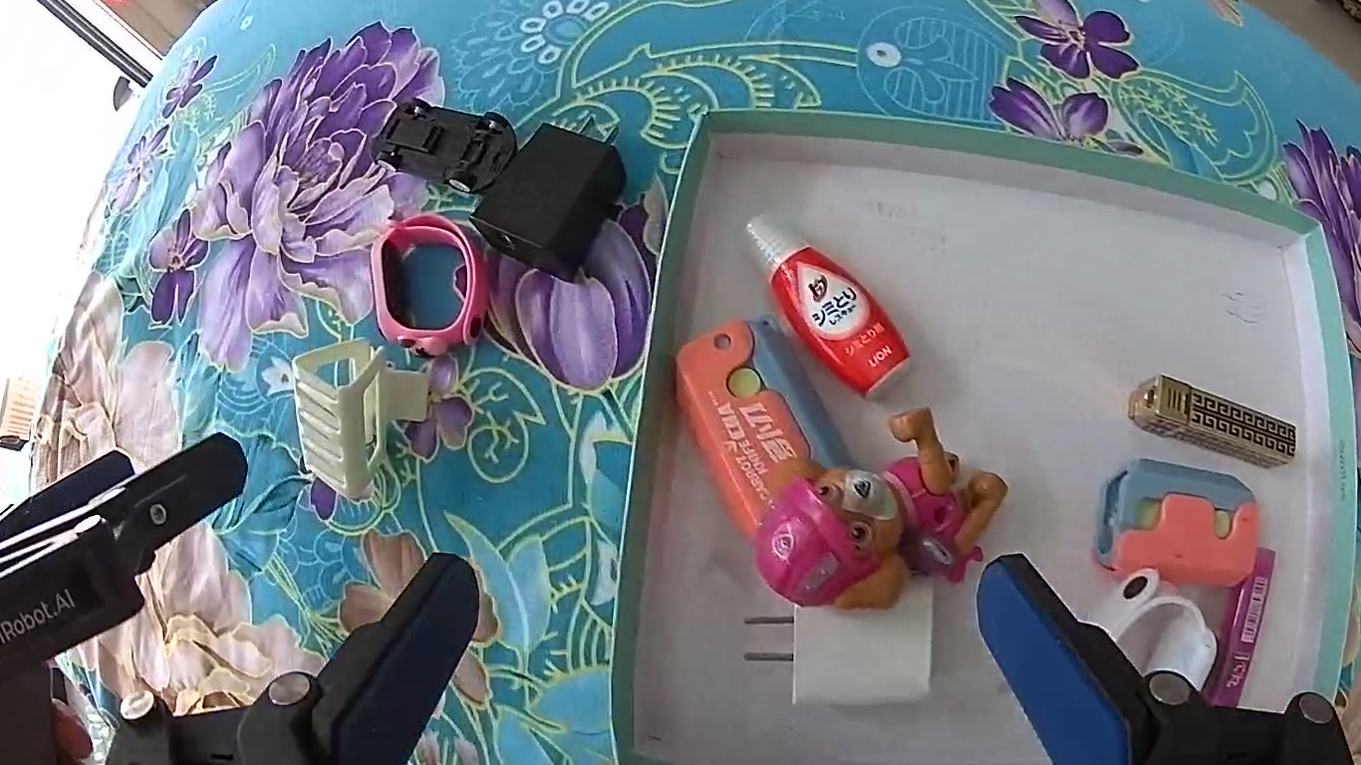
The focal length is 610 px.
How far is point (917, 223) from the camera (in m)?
0.220
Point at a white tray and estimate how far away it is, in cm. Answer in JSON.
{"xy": [1074, 199], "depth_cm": 21.5}
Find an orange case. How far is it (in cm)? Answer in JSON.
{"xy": [747, 423], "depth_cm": 18.9}
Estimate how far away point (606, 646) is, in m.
0.199
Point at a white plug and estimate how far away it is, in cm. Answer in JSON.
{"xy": [861, 647], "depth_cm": 16.6}
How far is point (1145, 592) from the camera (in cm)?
15.4
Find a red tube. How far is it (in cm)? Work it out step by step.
Position in the image: (826, 305)
Edges: (789, 328), (850, 275)
Apparent size = √((850 − 789)² + (328 − 275)²) = 81 px
True size ≈ 2.7 cm
Distance from the camera = focal length × true size / apparent size = 610 × 2.7 / 81 = 20.3 cm
